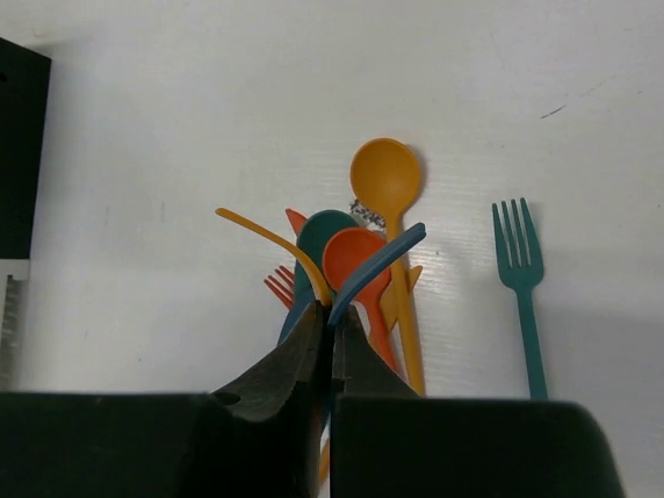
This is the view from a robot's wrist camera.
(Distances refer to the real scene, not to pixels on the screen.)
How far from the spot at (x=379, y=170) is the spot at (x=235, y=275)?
Approximately 0.129 m.
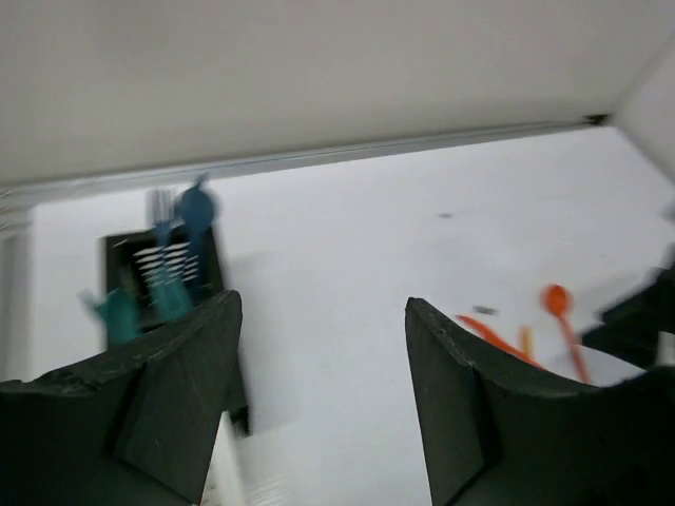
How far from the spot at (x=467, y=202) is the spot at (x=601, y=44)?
Approximately 0.392 m.
